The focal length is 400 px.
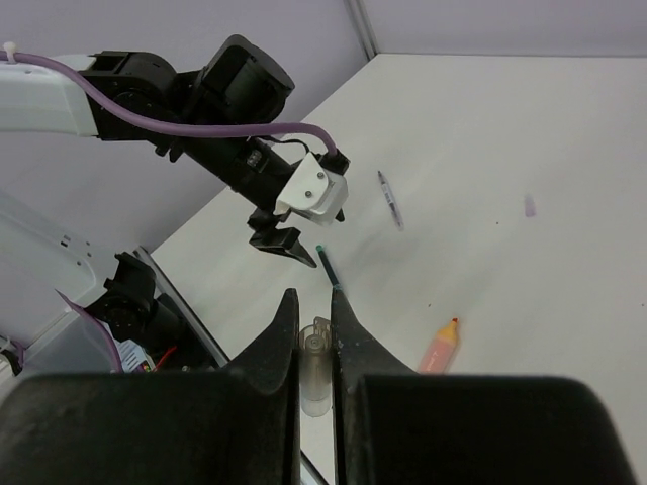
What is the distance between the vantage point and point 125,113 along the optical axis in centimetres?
30.4

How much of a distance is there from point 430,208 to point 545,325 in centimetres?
21.8

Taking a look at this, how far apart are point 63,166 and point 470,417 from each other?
2.711 ft

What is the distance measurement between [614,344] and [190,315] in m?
0.528

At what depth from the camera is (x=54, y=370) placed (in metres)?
0.671

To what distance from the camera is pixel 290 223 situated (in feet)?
2.149

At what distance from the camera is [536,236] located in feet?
1.460

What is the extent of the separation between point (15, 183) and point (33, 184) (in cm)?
2.5

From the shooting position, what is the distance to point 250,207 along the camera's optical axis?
73.7 centimetres

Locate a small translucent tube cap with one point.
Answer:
(315,364)

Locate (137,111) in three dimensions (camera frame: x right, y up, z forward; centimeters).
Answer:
(-14.8, 10.7, 31.7)

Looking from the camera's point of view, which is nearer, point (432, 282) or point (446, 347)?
point (446, 347)

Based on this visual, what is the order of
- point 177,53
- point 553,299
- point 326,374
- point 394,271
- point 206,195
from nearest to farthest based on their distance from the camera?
point 326,374, point 553,299, point 394,271, point 177,53, point 206,195

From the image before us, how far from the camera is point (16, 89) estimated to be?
0.314 meters

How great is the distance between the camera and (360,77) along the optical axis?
0.901m

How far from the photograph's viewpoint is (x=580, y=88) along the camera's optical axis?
1.885 ft

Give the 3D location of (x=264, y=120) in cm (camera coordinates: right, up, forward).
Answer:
(-5.0, 10.8, 34.7)

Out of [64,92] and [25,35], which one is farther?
[25,35]
